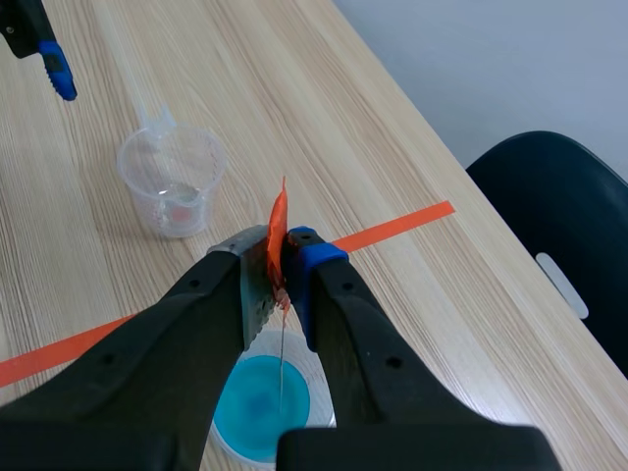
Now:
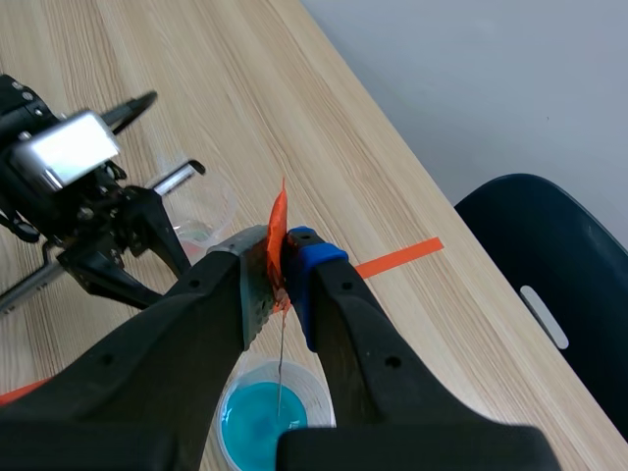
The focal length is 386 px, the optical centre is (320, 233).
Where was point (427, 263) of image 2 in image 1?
[437, 228]
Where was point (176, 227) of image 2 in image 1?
[162, 191]
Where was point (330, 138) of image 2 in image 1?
[329, 96]
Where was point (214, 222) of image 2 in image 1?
[204, 184]
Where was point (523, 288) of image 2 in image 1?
[539, 256]
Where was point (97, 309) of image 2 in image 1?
[76, 280]
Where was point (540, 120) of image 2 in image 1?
[554, 80]
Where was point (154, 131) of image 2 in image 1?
[138, 91]
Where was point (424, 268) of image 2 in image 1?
[434, 233]
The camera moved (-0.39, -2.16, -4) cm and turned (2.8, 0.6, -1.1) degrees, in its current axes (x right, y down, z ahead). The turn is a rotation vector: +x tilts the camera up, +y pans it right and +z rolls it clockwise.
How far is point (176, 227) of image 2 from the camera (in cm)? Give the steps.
Same point in image 1: (162, 191)
Lens distortion: small
Corrected for the turn = (162, 191) rotated by (-2.8, -0.6, 1.1) degrees = (159, 207)
Shift in y = 207 - 227 = -20 px
Pixels from centre = 207 - 233 = -26 px
Depth = (focal length × move down - pixels from centre × move ahead) / shift = (386 × (-2.16) - (-26) × (-4)) / (-20) = (-833.76 - 104) / (-20) = -937.76 / (-20) = 46.9 cm
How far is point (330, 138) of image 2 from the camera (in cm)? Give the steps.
Same point in image 1: (329, 96)
Lens distortion: small
Corrected for the turn = (329, 96) rotated by (-2.8, -0.6, 1.1) degrees = (327, 117)
Shift in y = 117 - 138 = -21 px
Pixels from centre = 117 - 233 = -116 px
Depth = (focal length × move down - pixels from centre × move ahead) / shift = (386 × (-2.16) - (-116) × (-4)) / (-21) = (-833.76 - 464) / (-21) = -1297.76 / (-21) = 61.8 cm
